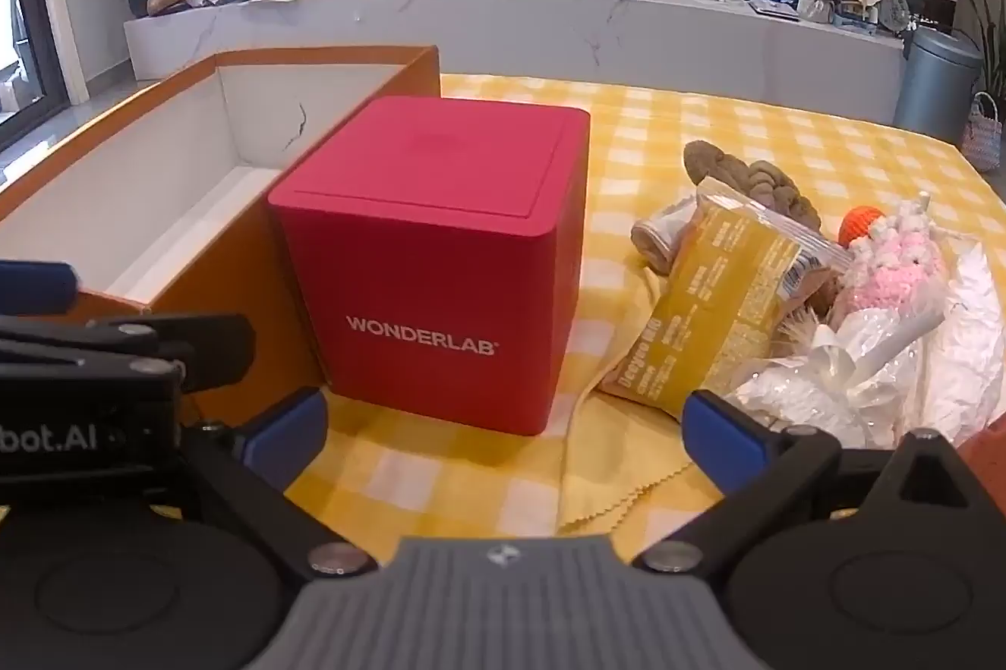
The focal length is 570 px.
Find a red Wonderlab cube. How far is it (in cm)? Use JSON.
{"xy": [440, 262], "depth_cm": 21.6}
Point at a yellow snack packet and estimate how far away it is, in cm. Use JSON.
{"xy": [714, 312], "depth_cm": 25.9}
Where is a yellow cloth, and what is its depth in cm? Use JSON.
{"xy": [615, 469], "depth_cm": 25.4}
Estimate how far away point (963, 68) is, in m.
1.160
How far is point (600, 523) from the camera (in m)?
0.234
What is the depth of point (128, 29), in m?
2.083
